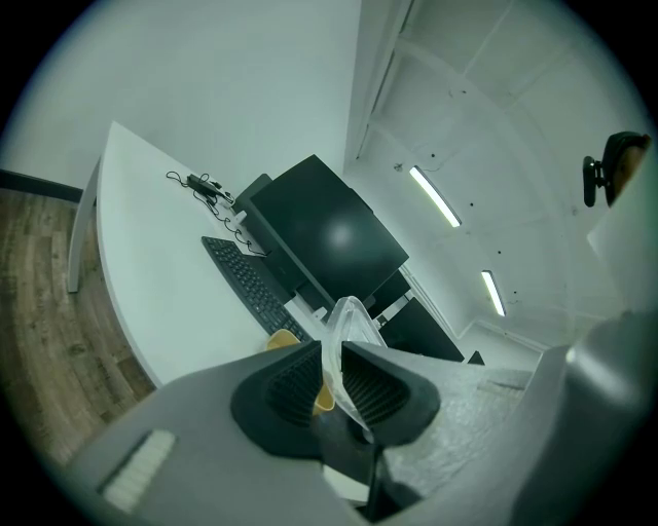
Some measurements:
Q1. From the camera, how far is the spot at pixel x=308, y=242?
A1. 0.49 meters

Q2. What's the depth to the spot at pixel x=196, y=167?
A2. 0.95 meters

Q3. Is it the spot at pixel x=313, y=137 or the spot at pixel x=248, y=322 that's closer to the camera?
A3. the spot at pixel x=248, y=322

